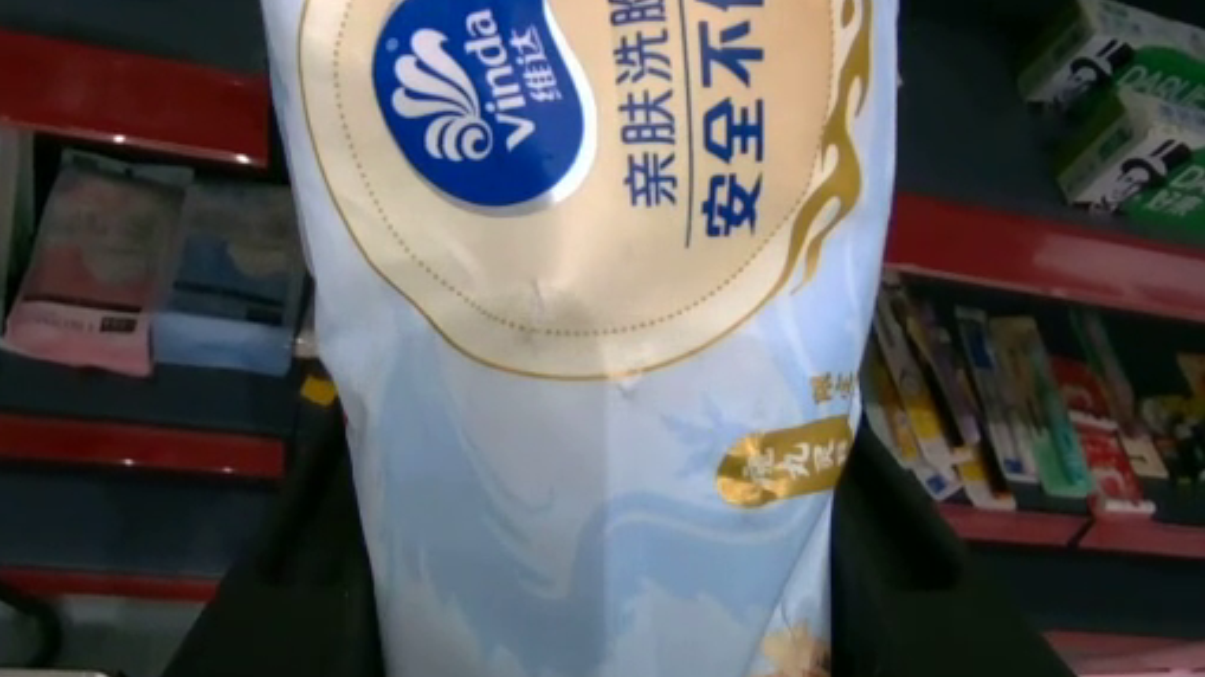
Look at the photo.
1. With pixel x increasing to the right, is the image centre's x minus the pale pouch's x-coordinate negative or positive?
positive
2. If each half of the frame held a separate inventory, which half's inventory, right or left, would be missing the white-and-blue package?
right
